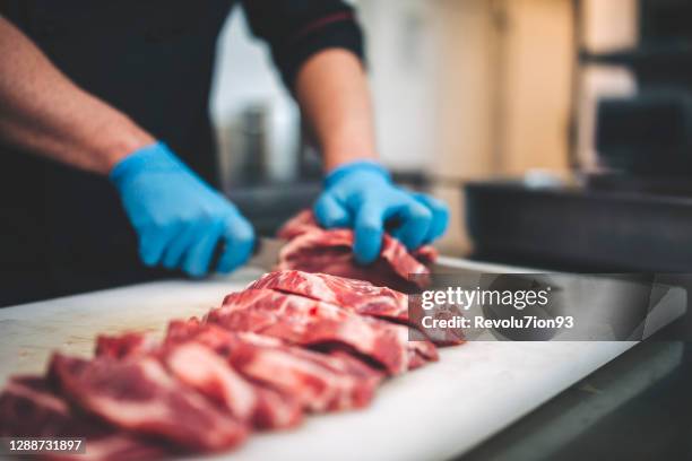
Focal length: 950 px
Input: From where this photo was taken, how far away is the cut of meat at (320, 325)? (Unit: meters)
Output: 0.715 meters
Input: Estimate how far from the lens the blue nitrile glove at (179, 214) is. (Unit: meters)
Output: 0.865 meters
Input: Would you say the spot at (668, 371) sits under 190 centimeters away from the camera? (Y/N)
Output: Y
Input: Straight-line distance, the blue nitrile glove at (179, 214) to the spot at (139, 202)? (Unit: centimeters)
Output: 4.2 centimeters
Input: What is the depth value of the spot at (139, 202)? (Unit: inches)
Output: 34.6 inches
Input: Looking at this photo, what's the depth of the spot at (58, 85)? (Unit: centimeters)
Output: 87.4 centimeters
